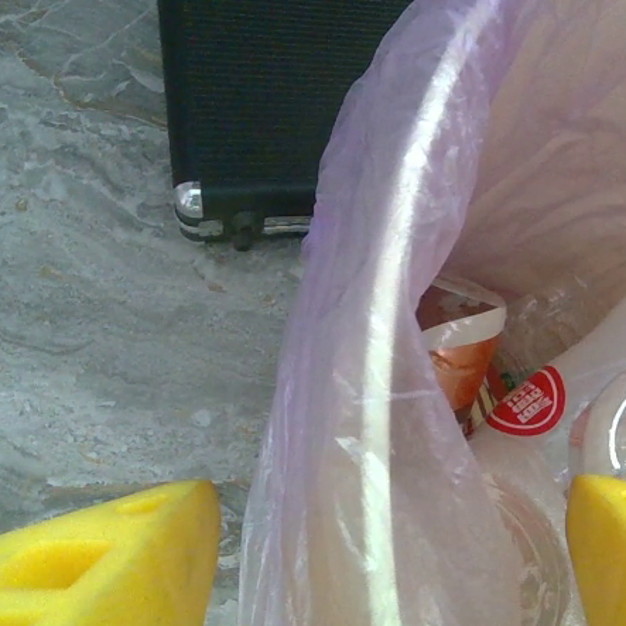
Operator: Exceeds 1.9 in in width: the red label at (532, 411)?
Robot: no
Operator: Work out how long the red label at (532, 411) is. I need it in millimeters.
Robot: I'd guess 31 mm.
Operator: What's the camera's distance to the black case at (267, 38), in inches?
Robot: Roughly 14 in from the viewpoint.
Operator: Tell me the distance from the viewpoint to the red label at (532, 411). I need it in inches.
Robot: Depth: 9 in.
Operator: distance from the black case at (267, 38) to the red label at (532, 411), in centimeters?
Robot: About 28 cm.
